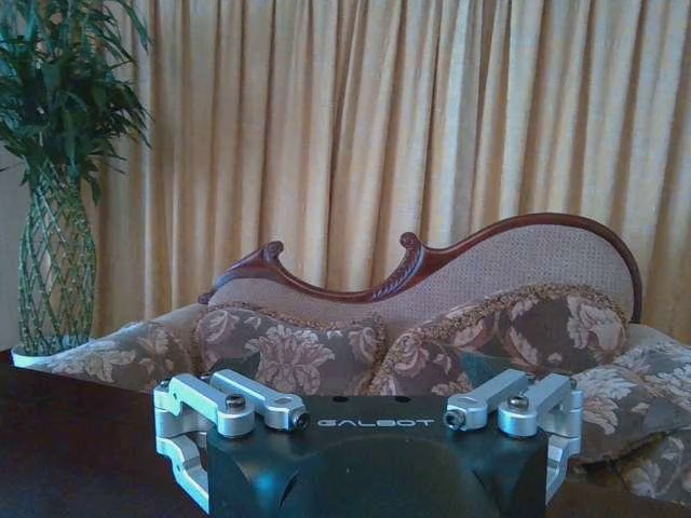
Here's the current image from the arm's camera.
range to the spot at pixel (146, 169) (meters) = 2.5
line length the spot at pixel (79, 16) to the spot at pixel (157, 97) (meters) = 0.6
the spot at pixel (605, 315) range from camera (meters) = 1.2
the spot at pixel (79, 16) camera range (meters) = 1.8
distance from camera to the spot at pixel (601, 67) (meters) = 1.9
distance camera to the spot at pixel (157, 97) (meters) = 2.4
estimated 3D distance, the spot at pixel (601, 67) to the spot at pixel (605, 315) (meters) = 1.3
